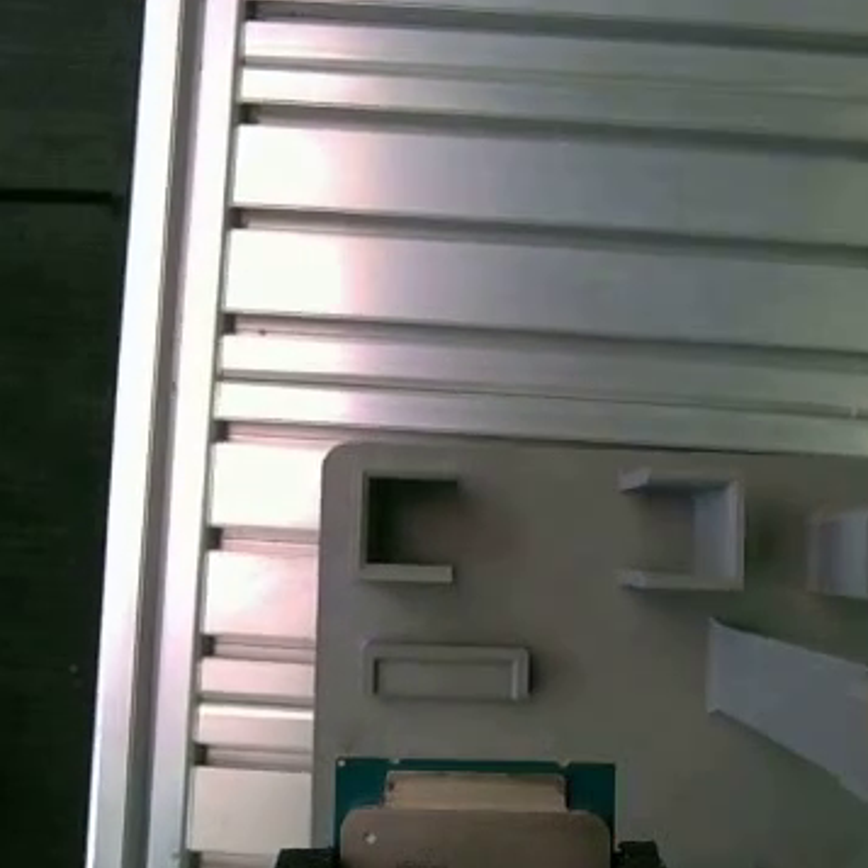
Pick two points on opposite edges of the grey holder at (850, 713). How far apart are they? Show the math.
Actual span: about 2.7 cm
Edge pixels: (835, 777), (863, 663)
Span in the image = sqrt((863 - 835)^2 + (777 - 663)^2) = 117 px
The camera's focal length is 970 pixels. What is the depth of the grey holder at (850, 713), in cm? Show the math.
Distance = focal length * actual span / span in the image = 970 * 2.7 / 117 = 22.4 cm
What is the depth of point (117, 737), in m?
0.355
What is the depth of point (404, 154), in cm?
36.0
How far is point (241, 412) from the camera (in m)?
0.359
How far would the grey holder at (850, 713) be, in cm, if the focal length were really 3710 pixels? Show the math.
Distance = focal length * actual span / span in the image = 3710 * 2.7 / 117 = 85.6 cm
